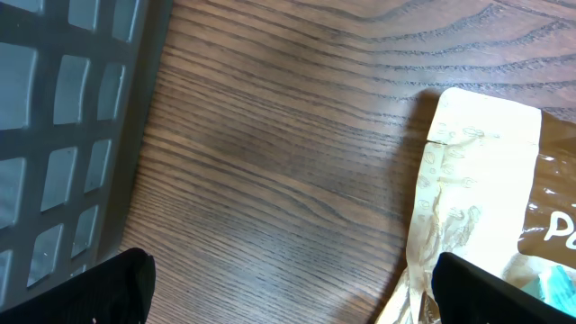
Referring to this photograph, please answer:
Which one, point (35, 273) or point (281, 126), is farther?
point (281, 126)

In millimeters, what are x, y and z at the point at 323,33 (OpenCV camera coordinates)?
(19, -71, 161)

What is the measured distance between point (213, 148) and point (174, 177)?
0.113 feet

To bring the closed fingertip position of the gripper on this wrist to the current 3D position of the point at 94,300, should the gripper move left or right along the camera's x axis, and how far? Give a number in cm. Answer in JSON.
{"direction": "left", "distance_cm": 4.7}

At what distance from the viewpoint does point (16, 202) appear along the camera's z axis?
99mm

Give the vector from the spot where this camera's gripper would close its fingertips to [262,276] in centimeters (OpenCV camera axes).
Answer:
(-1.7, 4.2, 9.8)

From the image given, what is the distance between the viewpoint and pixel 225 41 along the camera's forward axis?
171 millimetres

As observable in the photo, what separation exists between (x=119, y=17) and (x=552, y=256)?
20.4 centimetres

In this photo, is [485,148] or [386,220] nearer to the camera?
[485,148]

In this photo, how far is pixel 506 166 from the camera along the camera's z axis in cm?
12.3

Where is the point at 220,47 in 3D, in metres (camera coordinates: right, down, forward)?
(-0.040, -0.068, 0.172)

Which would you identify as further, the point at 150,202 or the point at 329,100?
the point at 150,202

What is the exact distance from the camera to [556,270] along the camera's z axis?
119 millimetres

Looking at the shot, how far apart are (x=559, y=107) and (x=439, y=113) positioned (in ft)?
0.230

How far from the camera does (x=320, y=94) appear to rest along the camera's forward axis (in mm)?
167

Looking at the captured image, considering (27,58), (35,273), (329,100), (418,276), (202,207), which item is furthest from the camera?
(202,207)

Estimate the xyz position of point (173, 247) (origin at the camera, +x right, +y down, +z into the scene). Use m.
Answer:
(-0.080, 0.058, 0.200)

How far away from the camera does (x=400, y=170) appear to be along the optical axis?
0.546 ft

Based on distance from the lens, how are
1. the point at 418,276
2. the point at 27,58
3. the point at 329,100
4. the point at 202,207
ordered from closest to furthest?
1. the point at 27,58
2. the point at 418,276
3. the point at 329,100
4. the point at 202,207

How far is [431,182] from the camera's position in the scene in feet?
0.434

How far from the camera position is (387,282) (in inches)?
7.05

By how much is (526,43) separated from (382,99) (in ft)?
0.243

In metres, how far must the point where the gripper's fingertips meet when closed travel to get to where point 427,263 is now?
0.080

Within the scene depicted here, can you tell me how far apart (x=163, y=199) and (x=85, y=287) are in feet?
0.434

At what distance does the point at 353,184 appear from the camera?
17.2cm

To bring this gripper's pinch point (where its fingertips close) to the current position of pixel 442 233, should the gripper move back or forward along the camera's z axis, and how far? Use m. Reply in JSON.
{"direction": "forward", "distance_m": 0.036}

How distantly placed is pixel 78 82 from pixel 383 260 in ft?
0.582
